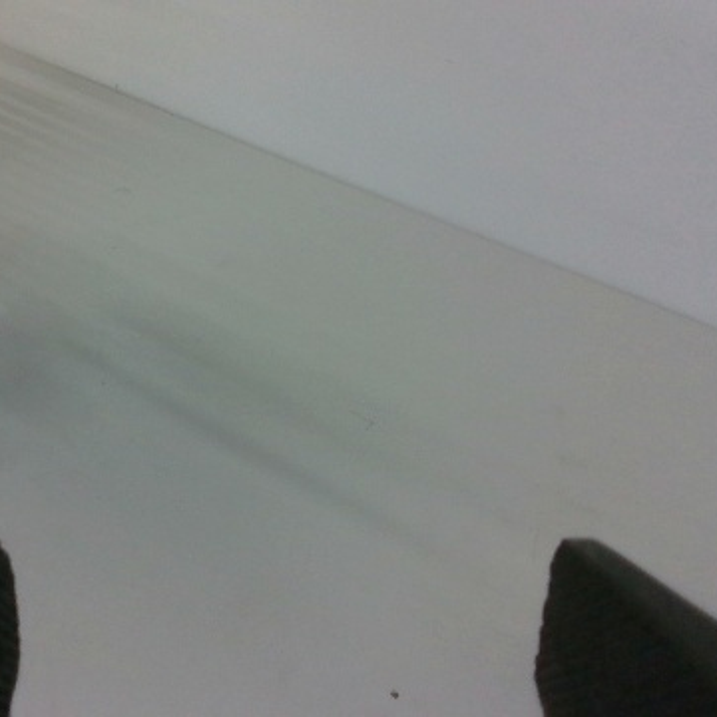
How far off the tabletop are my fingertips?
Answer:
about 236 millimetres
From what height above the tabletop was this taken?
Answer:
about 338 millimetres
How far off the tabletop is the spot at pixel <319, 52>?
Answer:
about 83 millimetres
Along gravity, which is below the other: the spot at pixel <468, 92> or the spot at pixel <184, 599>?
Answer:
the spot at pixel <184, 599>
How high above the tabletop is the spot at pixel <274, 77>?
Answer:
about 55 millimetres
